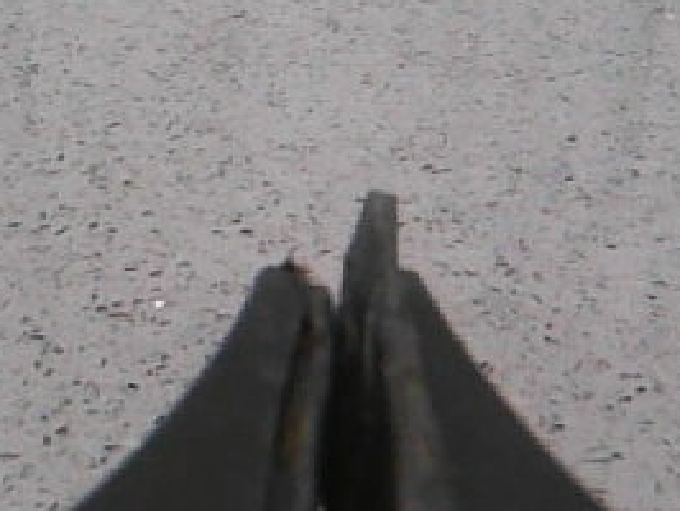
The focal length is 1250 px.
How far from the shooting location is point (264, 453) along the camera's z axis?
86 millimetres

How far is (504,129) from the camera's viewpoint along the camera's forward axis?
316 millimetres

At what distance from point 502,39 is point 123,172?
129mm

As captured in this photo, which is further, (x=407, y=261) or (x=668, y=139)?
(x=668, y=139)

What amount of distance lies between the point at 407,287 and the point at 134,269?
0.501ft

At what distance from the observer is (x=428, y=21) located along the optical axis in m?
0.369

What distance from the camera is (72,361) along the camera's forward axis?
0.773ft

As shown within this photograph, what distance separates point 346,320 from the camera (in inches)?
4.89

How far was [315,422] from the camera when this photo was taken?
10.7 centimetres

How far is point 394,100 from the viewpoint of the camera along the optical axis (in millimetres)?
326

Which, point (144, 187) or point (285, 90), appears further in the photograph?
point (285, 90)

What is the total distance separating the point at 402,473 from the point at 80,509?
0.021m

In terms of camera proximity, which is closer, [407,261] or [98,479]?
[98,479]

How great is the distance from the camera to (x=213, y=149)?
301 millimetres

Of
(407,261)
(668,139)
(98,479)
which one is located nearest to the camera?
(98,479)

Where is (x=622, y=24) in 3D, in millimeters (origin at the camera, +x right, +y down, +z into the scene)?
(87, -70, 377)

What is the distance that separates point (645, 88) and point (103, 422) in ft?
0.614

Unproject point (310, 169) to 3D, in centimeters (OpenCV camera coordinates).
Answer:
(-0.7, -2.0, 29.5)

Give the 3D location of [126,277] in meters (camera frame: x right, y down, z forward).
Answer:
(-0.043, 0.004, 0.257)

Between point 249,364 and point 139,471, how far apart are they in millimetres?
19

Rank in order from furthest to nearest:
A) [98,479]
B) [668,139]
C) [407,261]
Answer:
[668,139] → [407,261] → [98,479]

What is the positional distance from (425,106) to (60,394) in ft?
0.444

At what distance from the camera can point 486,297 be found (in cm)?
25.8
